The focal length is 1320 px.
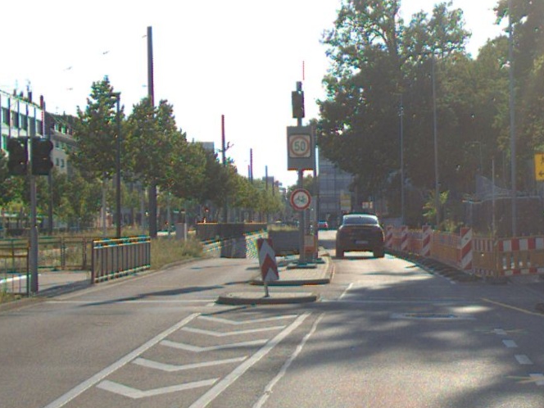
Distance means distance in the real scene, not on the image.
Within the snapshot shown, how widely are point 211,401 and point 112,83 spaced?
33580 millimetres

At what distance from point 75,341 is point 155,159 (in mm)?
36973

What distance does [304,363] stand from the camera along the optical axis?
14.4 meters

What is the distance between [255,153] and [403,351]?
2286 cm

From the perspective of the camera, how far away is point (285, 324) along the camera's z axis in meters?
20.0

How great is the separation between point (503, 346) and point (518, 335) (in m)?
1.74

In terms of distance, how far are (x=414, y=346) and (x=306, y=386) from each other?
428 cm

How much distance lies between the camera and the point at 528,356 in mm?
14843

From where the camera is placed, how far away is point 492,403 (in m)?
10.9

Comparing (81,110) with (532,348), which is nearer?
(532,348)

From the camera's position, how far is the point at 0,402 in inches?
464

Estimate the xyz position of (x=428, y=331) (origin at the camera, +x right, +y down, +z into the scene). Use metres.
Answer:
(2.21, 1.73, 18.63)

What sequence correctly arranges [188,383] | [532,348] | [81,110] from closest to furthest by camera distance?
[188,383], [532,348], [81,110]

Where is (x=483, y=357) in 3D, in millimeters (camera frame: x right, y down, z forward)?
(2380, 1659, 14788)

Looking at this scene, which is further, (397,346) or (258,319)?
(258,319)

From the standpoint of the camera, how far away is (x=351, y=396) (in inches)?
457

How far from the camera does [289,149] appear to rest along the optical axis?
38.0m

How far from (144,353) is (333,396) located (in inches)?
178

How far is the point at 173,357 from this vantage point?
601 inches

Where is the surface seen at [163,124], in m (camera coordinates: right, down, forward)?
(-5.04, -3.58, 63.74)

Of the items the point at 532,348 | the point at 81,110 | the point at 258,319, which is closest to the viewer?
the point at 532,348

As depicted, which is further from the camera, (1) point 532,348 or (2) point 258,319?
(2) point 258,319

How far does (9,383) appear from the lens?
13.2 m
